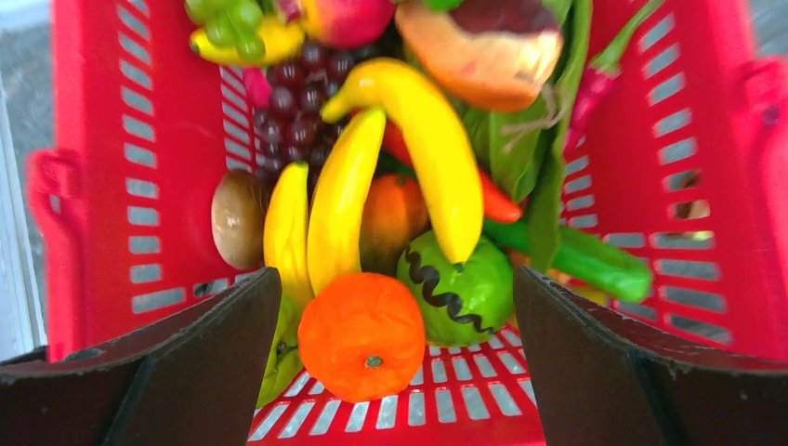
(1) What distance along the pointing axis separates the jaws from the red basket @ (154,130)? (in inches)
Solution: 4.3
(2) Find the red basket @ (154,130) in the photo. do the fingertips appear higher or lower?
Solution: lower
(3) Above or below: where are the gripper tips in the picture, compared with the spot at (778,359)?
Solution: above
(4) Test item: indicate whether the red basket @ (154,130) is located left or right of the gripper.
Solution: left
